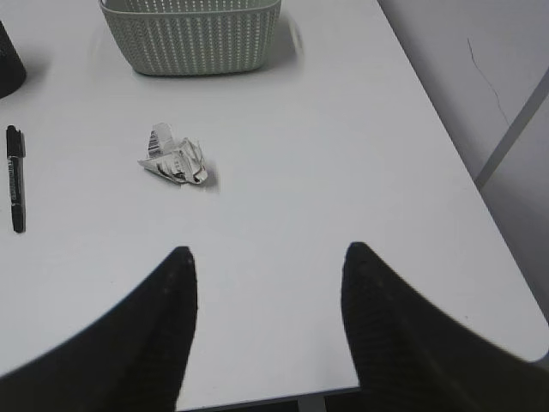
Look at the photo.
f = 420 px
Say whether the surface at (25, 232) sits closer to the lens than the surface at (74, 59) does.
Yes.
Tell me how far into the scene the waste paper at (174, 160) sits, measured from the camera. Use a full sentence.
The camera sees the waste paper at (174, 160) at a depth of 16.5 inches.
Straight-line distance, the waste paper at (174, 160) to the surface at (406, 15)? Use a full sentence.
The segment joining the waste paper at (174, 160) and the surface at (406, 15) has a length of 16.2 inches.
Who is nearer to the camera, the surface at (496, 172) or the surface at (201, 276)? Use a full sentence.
In the depth comparison of the surface at (496, 172) and the surface at (201, 276), the closer one is the surface at (201, 276).
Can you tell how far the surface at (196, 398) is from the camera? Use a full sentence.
Along the camera's viewing axis, the surface at (196, 398) is 12.1 inches out.
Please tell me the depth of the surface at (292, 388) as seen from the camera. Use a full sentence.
The surface at (292, 388) is at a depth of 12.4 inches.
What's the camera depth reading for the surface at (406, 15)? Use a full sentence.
Measured from the camera, the surface at (406, 15) is 24.1 inches away.
